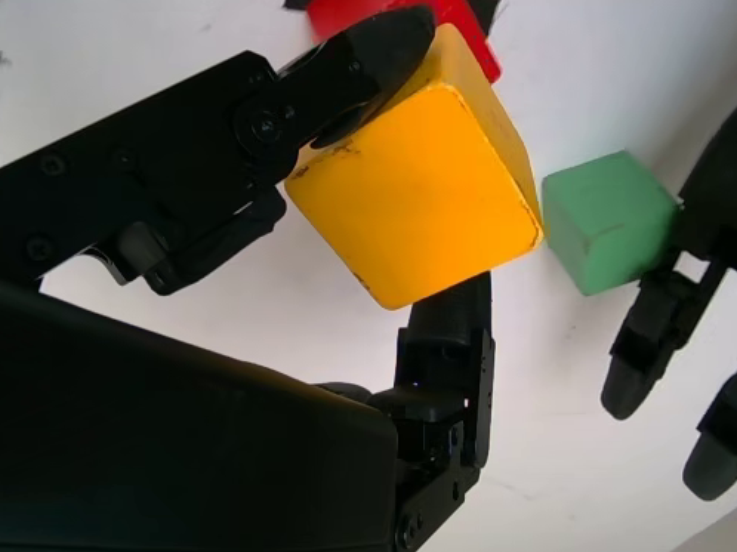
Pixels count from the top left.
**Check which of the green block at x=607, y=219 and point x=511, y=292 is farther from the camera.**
point x=511, y=292

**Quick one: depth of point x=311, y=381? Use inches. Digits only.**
15.7

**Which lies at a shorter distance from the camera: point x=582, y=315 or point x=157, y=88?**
point x=157, y=88

